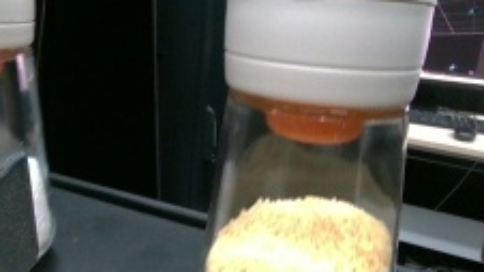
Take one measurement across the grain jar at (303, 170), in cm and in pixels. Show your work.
Real size: about 5.0 cm
Edge pixels: (219, 162), (401, 181)
Apparent size = sqrt((401 - 219)^2 + (181 - 162)^2) = 183 px
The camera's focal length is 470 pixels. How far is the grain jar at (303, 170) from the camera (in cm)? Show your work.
Depth = focal length * real size / apparent size = 470 * 5.0 / 183 = 12.8 cm
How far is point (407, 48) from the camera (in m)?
0.110
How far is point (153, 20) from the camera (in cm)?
131.1
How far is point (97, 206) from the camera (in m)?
0.255
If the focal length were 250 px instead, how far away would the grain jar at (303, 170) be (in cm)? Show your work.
Depth = focal length * real size / apparent size = 250 * 5.0 / 183 = 6.8 cm
